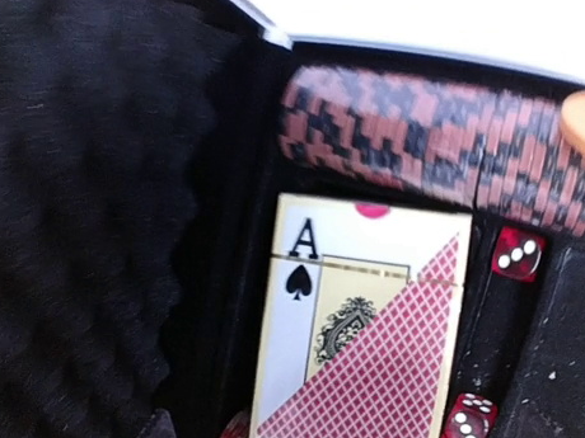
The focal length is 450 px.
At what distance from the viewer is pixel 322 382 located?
0.142 metres

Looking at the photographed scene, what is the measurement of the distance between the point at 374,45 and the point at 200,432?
0.167 metres

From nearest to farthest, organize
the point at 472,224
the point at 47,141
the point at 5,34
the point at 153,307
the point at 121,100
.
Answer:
the point at 5,34 < the point at 47,141 < the point at 121,100 < the point at 472,224 < the point at 153,307

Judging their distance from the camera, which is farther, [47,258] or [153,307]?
[153,307]

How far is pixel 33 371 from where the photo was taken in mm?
112

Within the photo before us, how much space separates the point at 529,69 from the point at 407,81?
0.135 ft

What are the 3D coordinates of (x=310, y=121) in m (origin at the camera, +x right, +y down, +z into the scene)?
(0.006, -0.032, 0.145)

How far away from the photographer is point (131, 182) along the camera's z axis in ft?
0.443

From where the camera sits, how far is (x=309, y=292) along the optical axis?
0.483 feet

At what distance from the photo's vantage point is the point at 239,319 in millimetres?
165

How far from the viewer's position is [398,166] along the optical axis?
0.440 ft

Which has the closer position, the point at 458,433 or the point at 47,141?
the point at 47,141

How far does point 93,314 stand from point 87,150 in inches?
2.09

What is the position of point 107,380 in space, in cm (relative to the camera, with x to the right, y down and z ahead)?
(-6.8, 5.8, 14.7)

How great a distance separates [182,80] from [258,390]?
10.9 cm

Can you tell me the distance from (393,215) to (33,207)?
0.107 m

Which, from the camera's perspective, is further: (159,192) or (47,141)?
(159,192)

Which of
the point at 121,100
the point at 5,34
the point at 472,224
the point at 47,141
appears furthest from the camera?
the point at 472,224

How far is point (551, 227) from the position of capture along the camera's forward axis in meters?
0.119

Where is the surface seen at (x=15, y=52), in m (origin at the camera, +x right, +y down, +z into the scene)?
(-0.064, -0.037, 0.085)

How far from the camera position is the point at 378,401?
0.447 feet

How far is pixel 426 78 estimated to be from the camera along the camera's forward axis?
5.21 inches

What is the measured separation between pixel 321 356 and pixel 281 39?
11.5cm
